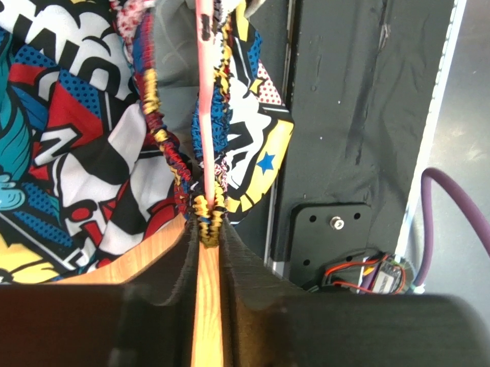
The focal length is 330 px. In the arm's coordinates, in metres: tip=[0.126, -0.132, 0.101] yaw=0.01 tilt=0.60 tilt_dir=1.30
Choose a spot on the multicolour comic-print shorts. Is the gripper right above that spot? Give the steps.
Multicolour comic-print shorts: pixel (31, 186)
Where the gripper would land: (187, 176)
Gap right in the image ≈ -0.103 m
Gap up in the image ≈ -0.003 m
Image right, in the arm's axes = (cos(yaw), sin(yaw)) = (cos(0.01), sin(0.01)) = (1.000, 0.010)
Image up, in the arm's axes = (-sin(yaw), cos(yaw)) = (-0.010, 1.000)
Move = gap right × image right + gap up × image up = -0.103 × (1.000, 0.010) + (-0.003) × (-0.010, 1.000) = (-0.103, -0.004) m
Target = tip + move = (0.126, -0.132) + (-0.103, -0.004) = (0.023, -0.136) m
Length of the move = √((-0.103)² + (-0.004)²) = 0.103 m
Lined up (within 0.02 m)? 0.103 ≥ 0.02, so no
